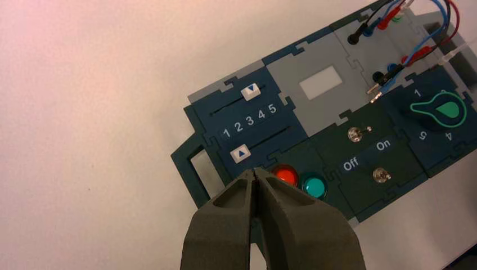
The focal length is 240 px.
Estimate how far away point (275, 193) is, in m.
0.10
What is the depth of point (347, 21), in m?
0.31
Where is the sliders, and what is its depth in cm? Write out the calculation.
Pixel: (241, 153)
Edge pixels: (233, 158), (248, 149)
Apparent span = sqrt((248 - 233)^2 + (158 - 149)^2) = 17 px
Real span ≈ 2.0 cm
Distance = focal length * real span / apparent span = 240 * 2.0 / 17 = 28.2 cm
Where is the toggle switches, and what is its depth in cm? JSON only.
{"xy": [381, 175], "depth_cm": 27.8}
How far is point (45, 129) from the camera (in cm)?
33.0
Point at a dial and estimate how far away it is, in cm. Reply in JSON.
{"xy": [448, 110], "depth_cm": 27.2}
